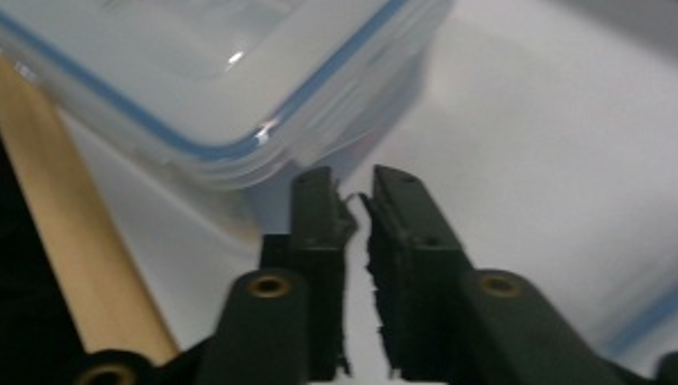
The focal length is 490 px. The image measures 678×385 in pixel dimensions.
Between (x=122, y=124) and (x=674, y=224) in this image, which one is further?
(x=674, y=224)

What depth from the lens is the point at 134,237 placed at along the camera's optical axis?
193mm

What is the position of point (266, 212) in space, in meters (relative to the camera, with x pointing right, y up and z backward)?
(-0.026, -0.007, -0.173)

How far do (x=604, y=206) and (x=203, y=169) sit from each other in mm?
145

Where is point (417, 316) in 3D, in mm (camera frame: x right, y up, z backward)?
(12, -19, -78)

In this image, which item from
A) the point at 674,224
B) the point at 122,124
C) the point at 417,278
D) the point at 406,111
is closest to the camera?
the point at 417,278

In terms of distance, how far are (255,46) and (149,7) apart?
43 millimetres

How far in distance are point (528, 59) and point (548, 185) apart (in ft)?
0.224

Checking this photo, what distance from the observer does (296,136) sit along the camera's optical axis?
0.134 meters

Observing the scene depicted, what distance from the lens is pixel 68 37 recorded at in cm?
15.2

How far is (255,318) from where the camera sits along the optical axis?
6.4 centimetres

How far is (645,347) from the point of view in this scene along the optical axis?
15.8 cm

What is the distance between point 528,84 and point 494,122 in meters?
0.027

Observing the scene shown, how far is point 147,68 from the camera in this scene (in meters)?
0.142

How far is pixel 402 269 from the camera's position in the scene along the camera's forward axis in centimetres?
7.9

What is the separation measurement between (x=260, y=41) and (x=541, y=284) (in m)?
0.123

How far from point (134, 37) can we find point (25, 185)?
0.434 ft

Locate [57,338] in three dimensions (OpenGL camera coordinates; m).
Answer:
(-0.139, -0.072, -0.234)

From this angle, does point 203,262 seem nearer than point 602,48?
Yes

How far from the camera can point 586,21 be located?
0.774ft

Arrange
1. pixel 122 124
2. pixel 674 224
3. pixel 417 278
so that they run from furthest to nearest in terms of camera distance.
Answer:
pixel 674 224, pixel 122 124, pixel 417 278

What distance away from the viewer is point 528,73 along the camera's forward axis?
0.222 meters

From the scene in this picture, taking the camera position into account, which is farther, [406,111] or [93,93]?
[406,111]
